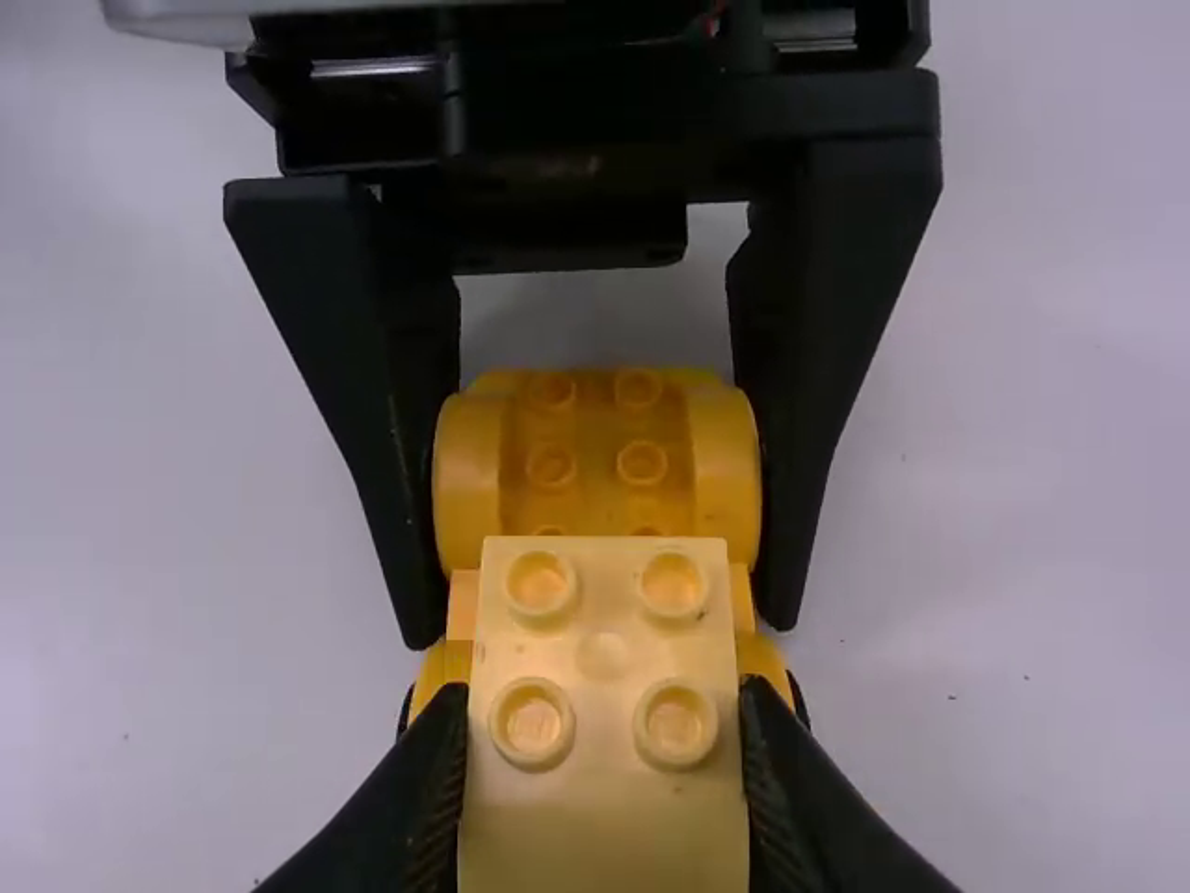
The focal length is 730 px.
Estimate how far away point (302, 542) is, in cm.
15.3
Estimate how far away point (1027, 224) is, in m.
0.187
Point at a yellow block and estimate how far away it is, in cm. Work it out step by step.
Position in the image: (605, 786)
Edges: (469, 714), (737, 714)
Size in pixels = 737 - 469 = 268 px
Actual size ≈ 3.2 cm
Depth = focal length × actual size / size in pixels = 730 × 3.2 / 268 = 8.7 cm
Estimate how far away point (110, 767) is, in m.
0.132
